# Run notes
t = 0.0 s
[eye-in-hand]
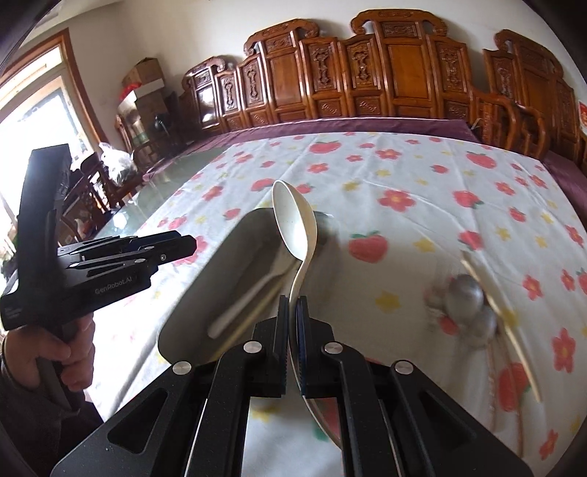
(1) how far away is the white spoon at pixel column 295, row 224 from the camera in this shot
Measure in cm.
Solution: 15.0 cm
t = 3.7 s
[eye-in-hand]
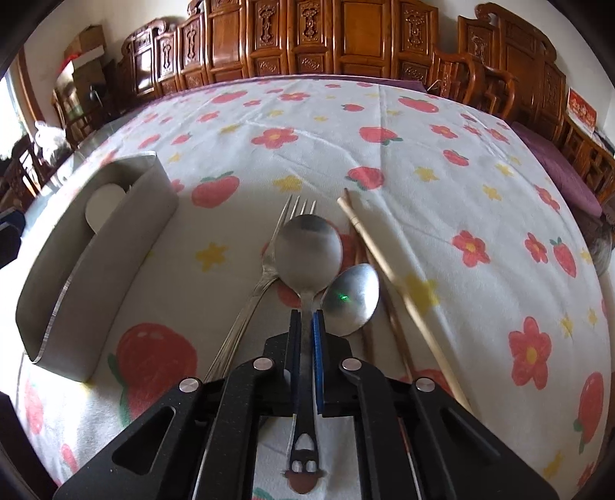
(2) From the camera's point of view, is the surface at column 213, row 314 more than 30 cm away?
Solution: No
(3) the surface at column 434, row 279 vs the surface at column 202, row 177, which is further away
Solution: The surface at column 202, row 177
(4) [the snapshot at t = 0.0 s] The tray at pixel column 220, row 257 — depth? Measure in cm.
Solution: 25.4 cm
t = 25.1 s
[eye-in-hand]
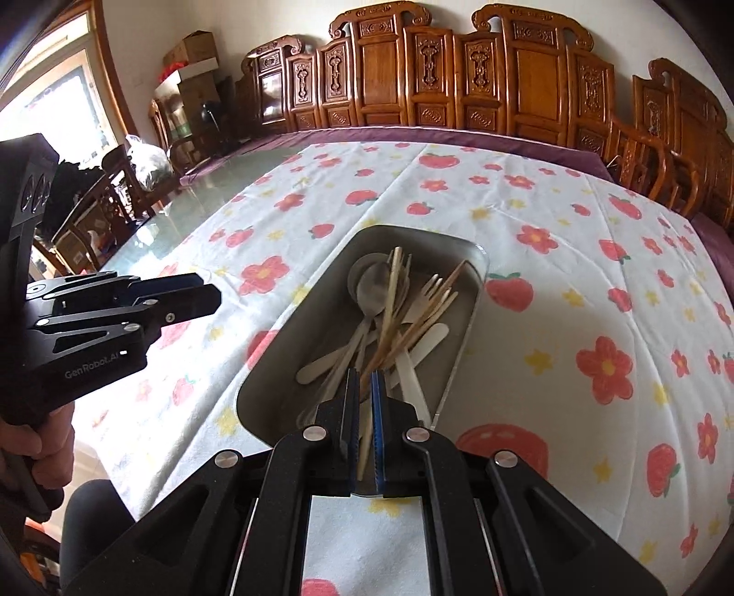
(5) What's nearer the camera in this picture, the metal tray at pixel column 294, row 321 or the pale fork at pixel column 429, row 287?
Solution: The metal tray
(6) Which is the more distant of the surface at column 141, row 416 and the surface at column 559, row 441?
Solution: The surface at column 141, row 416
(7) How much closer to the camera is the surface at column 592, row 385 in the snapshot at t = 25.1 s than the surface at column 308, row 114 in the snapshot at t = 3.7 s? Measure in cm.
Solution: 12.3 cm
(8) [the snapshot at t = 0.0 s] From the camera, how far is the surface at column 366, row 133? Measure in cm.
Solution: 53.0 cm
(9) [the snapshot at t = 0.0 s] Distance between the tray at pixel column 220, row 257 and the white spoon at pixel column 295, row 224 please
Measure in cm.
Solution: 13.7 cm
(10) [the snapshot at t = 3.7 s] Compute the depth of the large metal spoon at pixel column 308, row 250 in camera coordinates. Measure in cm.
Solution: 14.3 cm
